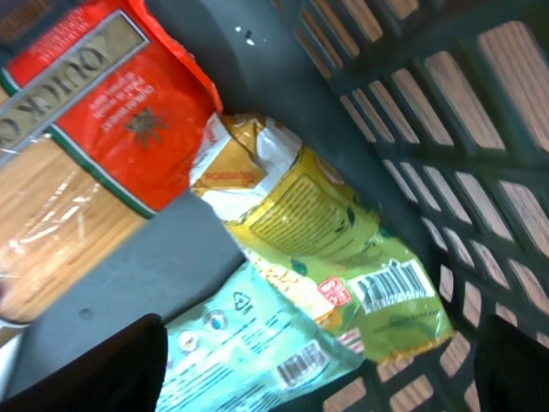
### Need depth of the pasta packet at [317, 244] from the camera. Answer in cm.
The camera depth at the pasta packet at [317, 244] is 15.6 cm.

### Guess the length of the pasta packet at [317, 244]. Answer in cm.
At its longest, the pasta packet at [317, 244] measures roughly 13.4 cm.

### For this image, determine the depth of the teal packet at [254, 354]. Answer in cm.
The camera depth at the teal packet at [254, 354] is 20.0 cm.

